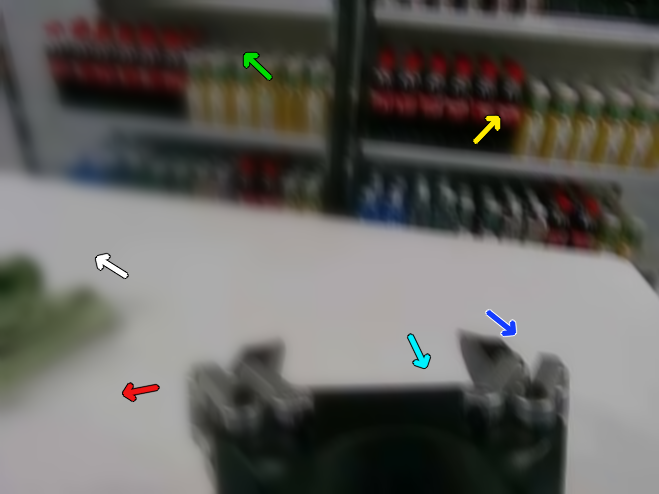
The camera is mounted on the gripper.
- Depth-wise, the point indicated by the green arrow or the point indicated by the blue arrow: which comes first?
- The point indicated by the blue arrow.
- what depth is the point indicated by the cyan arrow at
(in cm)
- ~38.1 centimeters.
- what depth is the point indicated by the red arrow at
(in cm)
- ~34.7 centimeters.
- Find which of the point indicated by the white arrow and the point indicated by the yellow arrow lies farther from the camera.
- The point indicated by the yellow arrow.
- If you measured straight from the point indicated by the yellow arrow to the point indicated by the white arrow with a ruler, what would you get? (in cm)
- ~108.7 centimeters.
